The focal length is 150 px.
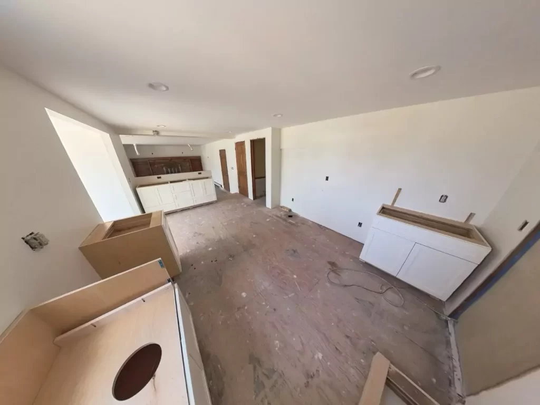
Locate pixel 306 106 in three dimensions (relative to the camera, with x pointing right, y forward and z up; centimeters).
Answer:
(48, 198, 127)

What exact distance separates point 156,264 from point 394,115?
3216 mm

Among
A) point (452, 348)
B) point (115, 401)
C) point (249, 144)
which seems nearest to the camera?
point (115, 401)

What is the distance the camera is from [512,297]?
1065 mm

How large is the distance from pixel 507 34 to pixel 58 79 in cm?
290

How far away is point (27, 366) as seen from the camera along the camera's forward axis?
29.3 inches

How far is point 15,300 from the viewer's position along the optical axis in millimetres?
806

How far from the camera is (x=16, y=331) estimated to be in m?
0.75

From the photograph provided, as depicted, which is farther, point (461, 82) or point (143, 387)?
point (461, 82)

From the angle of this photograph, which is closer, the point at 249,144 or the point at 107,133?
the point at 107,133

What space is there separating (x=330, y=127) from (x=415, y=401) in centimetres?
321

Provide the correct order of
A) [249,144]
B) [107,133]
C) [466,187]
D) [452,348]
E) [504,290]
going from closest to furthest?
[504,290] < [452,348] < [466,187] < [107,133] < [249,144]

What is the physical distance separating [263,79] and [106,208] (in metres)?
3.94

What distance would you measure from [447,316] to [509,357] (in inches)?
36.5

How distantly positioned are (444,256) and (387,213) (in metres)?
0.75

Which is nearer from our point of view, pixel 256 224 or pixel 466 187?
pixel 466 187

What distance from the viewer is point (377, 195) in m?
2.41

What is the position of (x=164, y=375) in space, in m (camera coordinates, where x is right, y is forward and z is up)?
(-0.55, 0.77, -0.90)

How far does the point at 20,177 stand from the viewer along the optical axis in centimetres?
97

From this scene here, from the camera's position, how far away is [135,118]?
256 centimetres

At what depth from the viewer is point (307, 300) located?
5.82 ft

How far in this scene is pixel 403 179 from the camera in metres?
2.13

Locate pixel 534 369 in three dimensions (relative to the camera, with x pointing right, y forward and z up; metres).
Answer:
(1.31, 0.74, -0.83)
